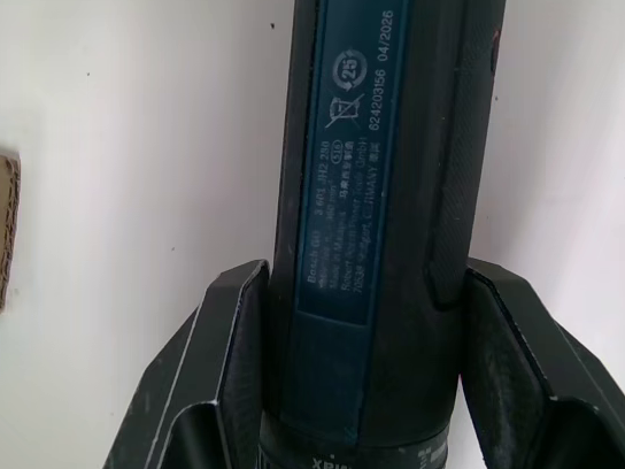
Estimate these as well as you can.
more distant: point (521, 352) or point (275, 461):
point (275, 461)
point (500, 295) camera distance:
7.1 centimetres
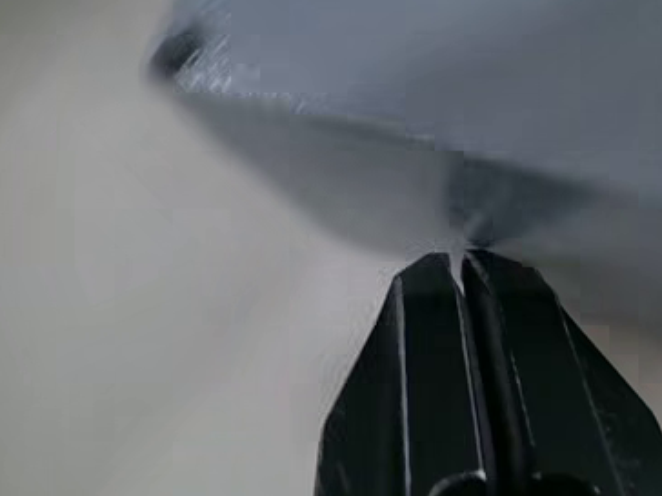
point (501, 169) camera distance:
7.0 centimetres
